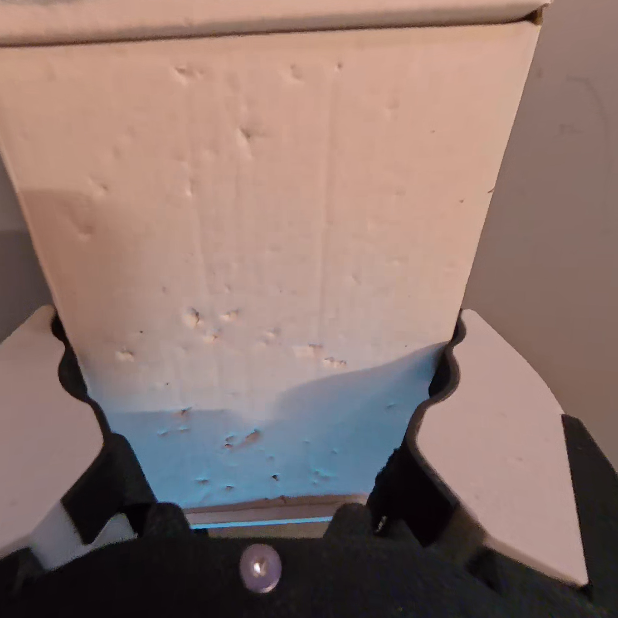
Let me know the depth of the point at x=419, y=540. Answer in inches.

The camera is 2.8 inches from the point at x=419, y=540.

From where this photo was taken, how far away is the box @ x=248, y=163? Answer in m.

It's roughly 0.076 meters from the lens.

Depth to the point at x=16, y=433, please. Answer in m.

About 0.064 meters.

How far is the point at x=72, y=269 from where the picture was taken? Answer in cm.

Approximately 8.0 centimeters.

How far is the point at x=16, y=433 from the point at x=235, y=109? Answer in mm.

Estimated: 77 millimeters.

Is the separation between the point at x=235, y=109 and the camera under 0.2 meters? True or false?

true

